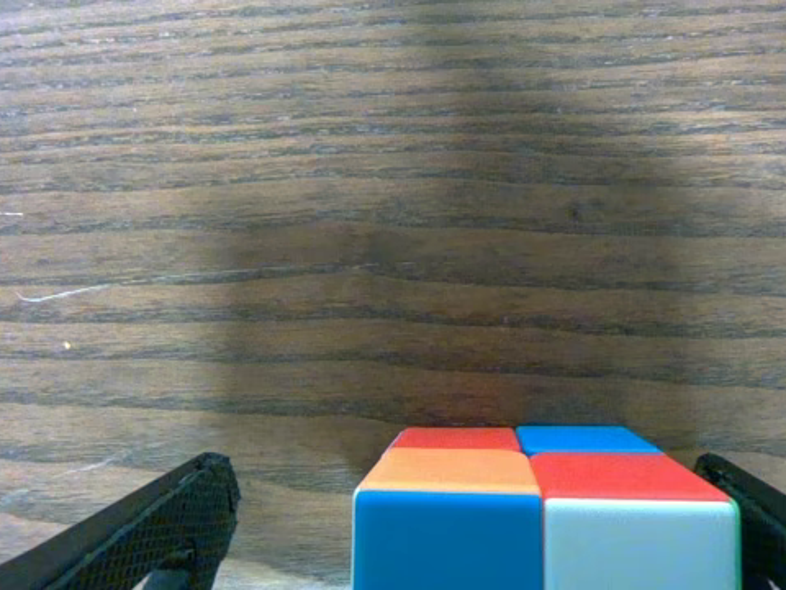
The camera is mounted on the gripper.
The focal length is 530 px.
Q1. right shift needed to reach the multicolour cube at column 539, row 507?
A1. Yes.

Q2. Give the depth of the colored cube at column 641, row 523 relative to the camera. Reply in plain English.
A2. Depth: 0.066 metres.

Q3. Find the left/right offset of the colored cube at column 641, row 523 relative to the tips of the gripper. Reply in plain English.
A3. Should be 0.025 metres to the right.

